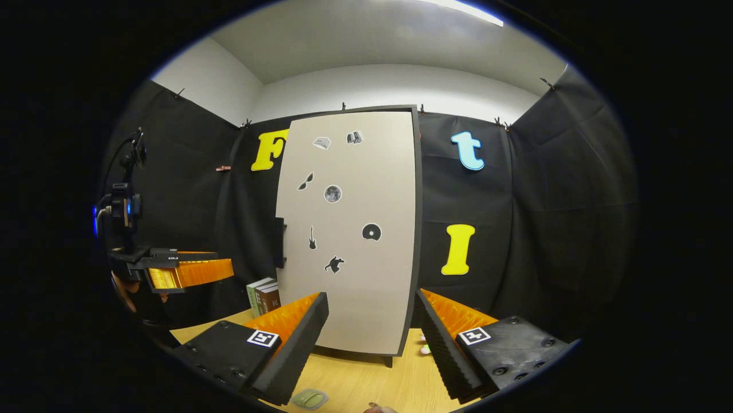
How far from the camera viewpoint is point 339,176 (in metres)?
0.451

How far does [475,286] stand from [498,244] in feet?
0.995

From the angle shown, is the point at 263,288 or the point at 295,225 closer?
the point at 295,225

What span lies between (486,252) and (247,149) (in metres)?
1.703

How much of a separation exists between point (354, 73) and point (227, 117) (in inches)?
43.66

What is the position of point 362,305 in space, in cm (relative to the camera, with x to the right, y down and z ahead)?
(-1.5, 27.0, 40.7)

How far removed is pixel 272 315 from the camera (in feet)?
0.310

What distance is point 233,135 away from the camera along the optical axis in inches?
39.87

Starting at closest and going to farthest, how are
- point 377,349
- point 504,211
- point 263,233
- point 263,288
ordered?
point 377,349, point 263,288, point 504,211, point 263,233

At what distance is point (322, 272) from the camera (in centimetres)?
43.4

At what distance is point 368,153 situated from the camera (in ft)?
1.450

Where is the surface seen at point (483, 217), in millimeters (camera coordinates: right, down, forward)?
(629, 38, 862)

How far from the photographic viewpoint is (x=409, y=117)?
425 millimetres

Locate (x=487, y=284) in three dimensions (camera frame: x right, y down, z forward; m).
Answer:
(0.703, 0.488, 0.829)

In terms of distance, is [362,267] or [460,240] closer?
[362,267]

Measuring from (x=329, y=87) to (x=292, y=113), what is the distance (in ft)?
1.264

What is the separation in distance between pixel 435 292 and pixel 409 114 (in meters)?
0.953

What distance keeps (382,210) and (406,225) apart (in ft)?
0.226

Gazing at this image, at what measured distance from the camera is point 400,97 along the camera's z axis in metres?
1.028

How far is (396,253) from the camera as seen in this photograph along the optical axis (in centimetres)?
40.1

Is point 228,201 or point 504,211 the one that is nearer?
point 504,211

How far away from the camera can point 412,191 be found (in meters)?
0.405

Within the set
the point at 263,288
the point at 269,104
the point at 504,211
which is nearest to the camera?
the point at 263,288
